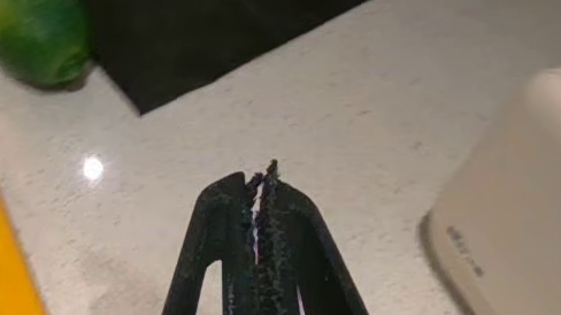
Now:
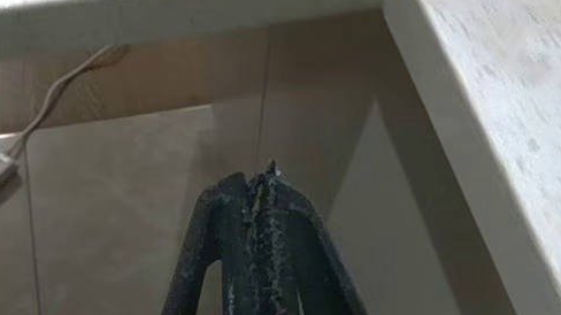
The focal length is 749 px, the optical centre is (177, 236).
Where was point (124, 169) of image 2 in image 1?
out of view
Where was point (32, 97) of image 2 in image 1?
out of view
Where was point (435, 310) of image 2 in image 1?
out of view
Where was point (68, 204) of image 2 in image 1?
out of view
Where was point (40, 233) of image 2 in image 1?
out of view
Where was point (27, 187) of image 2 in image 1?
out of view
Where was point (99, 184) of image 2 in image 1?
out of view
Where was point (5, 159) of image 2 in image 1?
out of view
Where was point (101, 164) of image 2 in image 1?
out of view
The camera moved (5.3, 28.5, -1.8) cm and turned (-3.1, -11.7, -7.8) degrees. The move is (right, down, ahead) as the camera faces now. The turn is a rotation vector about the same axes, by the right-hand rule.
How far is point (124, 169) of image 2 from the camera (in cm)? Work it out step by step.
In image 1: out of view, so can't triangulate
Depth by eye ≈ 131.0 cm
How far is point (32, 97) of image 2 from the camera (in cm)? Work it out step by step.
In image 1: out of view, so can't triangulate
Depth by eye ≈ 139.8 cm
